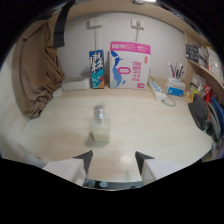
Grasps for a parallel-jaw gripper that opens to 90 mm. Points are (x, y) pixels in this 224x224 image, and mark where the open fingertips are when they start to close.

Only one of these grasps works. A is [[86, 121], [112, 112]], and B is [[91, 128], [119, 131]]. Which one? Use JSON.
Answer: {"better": "A", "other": "misses"}

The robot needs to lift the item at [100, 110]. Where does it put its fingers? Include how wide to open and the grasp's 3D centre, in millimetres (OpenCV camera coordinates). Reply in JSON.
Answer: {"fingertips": [[88, 118], [111, 118]], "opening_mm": 56, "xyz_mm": [-30, 15, 208]}

